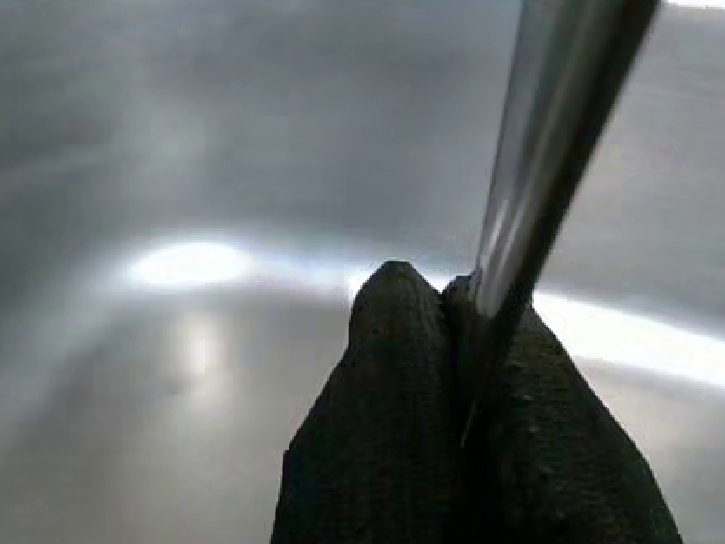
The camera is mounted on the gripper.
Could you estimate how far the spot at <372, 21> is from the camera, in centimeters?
27.3 centimeters.

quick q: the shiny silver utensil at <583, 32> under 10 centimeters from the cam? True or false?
True.

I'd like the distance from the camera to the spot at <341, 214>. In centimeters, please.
33.4 centimeters.

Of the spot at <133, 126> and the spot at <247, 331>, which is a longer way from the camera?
The spot at <247, 331>.

